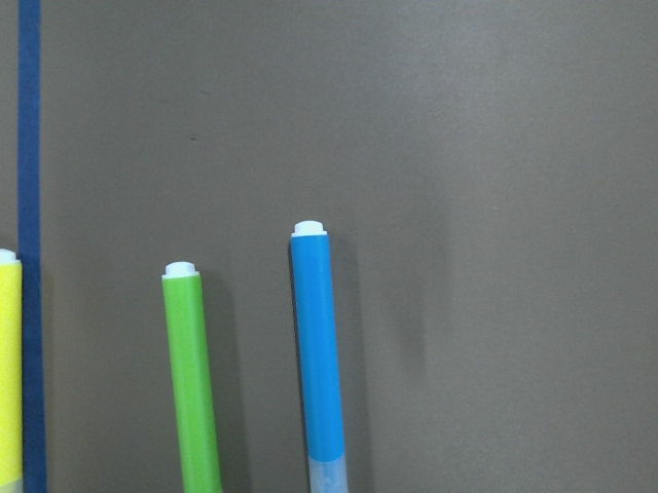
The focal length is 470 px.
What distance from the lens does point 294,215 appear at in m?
0.213

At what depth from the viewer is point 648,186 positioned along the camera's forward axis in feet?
0.686

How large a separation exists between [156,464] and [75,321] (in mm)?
74

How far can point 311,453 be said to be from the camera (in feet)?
0.654

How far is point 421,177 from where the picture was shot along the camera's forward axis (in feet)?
0.695

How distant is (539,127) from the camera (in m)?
0.211

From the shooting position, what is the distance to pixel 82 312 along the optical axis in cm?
21.3

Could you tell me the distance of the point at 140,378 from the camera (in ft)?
0.697

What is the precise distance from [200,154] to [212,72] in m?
0.038

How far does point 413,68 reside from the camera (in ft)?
0.698

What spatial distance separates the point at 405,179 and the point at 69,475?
0.201m

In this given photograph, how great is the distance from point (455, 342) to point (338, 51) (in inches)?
5.53

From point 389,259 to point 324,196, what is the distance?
4.0 centimetres

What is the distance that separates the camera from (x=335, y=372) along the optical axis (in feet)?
0.656

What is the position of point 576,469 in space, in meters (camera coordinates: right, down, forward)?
(0.108, 0.099, 0.207)

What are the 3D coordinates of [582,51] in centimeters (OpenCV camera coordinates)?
(11.3, -8.6, 21.1)

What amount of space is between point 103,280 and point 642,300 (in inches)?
9.43

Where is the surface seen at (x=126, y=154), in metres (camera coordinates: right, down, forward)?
(-0.091, -0.041, 0.214)
